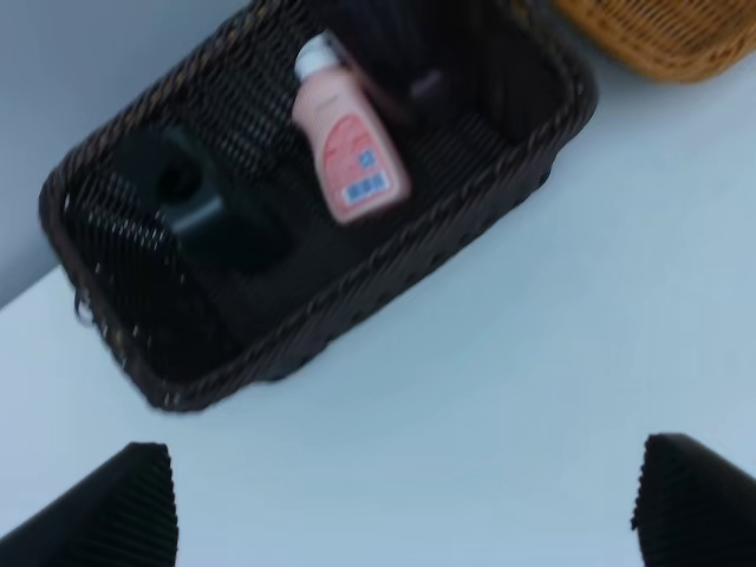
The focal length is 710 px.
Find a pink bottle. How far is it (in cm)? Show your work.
Pixel: (349, 148)
Edges: (302, 52), (378, 211)
Apparent size = sqrt((378 - 302)**2 + (211 - 52)**2) = 176 px
Actual size ~ 11.0 cm
Depth = focal length * actual size / apparent size = 710 * 11.0 / 176 = 44.4 cm
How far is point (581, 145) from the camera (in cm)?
45.6
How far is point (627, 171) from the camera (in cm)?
44.5
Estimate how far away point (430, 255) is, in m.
0.423
